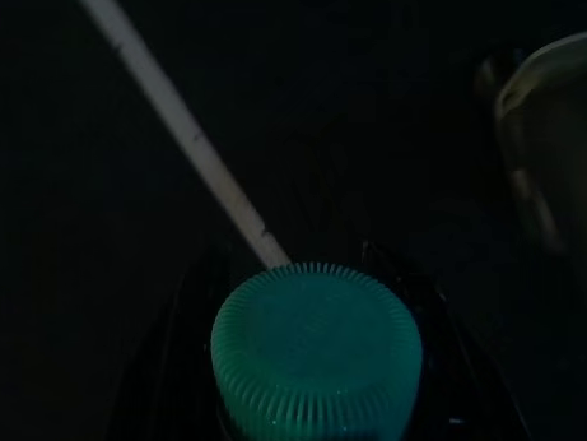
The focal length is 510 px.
Camera-wise, the green cap at (316, 384) or point (93, 89), which is closer? Answer: the green cap at (316, 384)
Estimate depth: point (210, 5). Answer: 37.0 cm
Distance of point (284, 18) from the lens? Answer: 36.5 cm
Could you estimate how far point (181, 165) is from the camera? Answer: 40.5 cm
